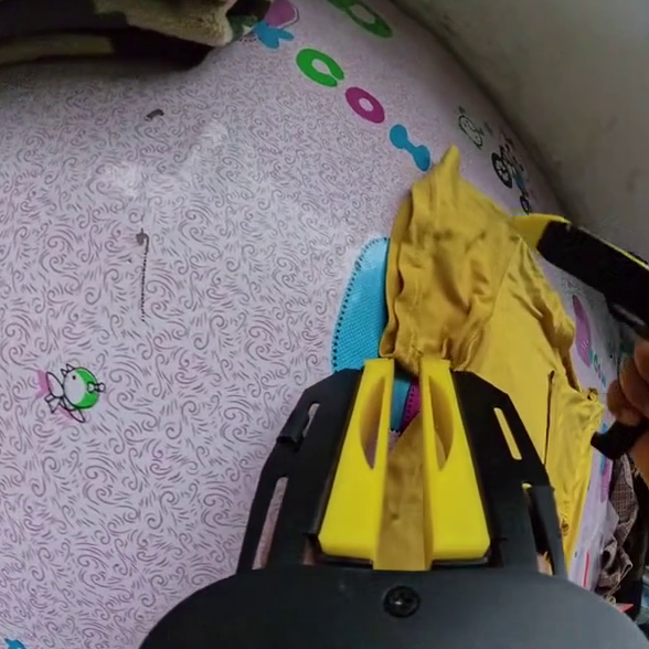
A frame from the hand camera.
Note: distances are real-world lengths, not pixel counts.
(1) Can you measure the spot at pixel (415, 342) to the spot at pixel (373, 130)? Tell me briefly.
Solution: About 20.1 cm.
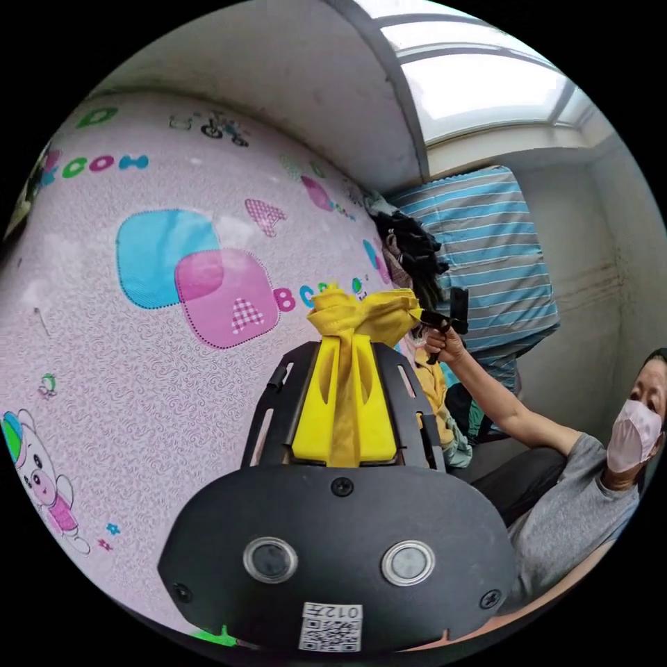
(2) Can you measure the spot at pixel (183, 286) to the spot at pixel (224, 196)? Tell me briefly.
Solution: About 21.1 cm.
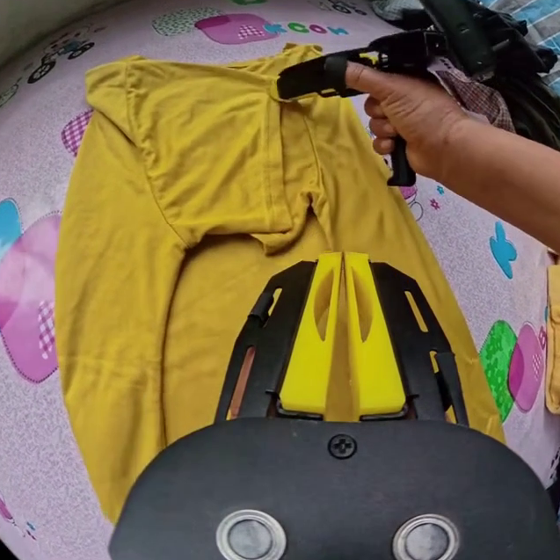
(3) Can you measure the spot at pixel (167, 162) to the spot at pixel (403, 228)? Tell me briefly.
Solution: About 26.6 cm.
